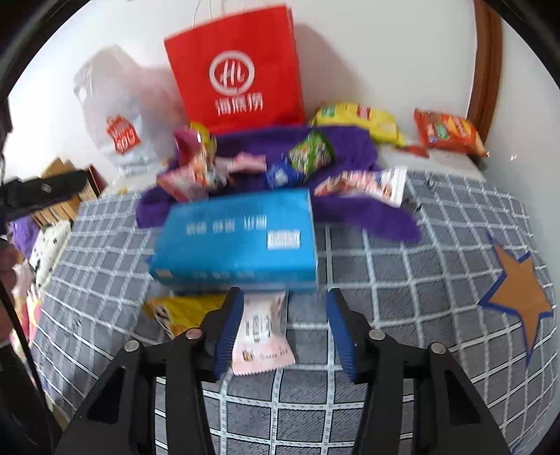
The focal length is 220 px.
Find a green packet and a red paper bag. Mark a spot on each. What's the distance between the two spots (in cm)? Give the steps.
Green packet: at (314, 152), depth: about 27.8 cm
Red paper bag: at (236, 68), depth: about 28.2 cm
Difference in the image plane: about 21.5 cm
Depth difference = 28.2 - 27.8 = 0.4 cm
Straight-line distance = sqrt(difference in the image plane^2 + depth difference^2) = sqrt(21.5^2 + 0.4^2) = 21.5 cm
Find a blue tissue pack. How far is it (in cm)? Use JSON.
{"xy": [251, 240], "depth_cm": 17.5}
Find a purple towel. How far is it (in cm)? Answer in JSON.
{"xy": [354, 149], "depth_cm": 31.5}
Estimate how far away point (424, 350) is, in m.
0.064
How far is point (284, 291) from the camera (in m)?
0.195
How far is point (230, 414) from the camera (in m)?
0.130
